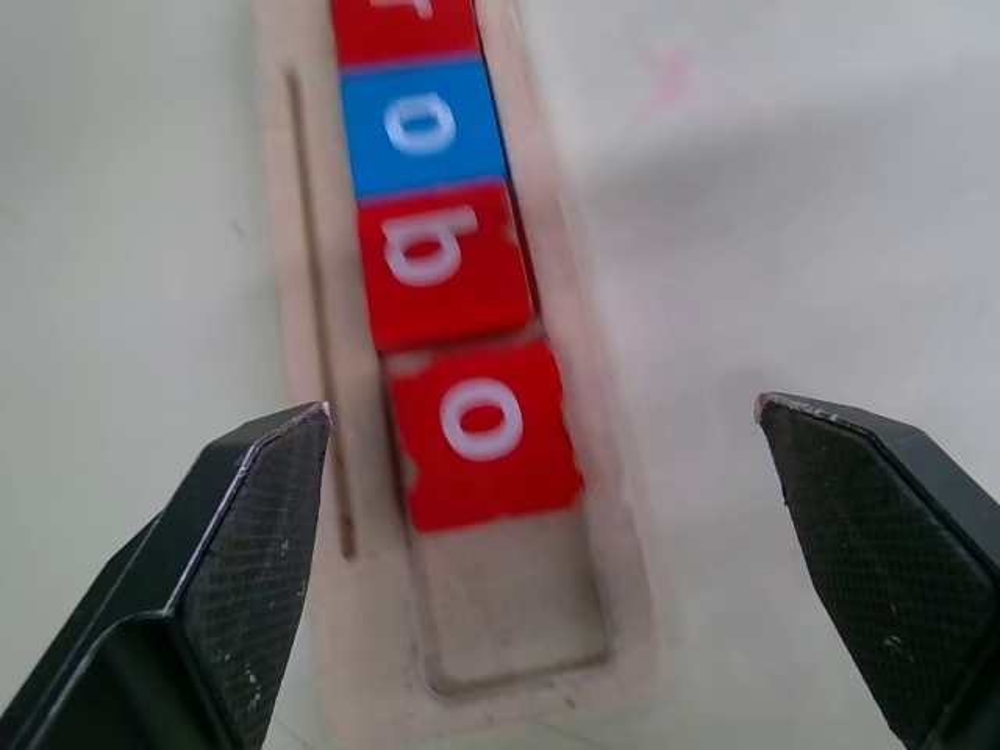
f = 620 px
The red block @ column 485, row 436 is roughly 29 millimeters across.
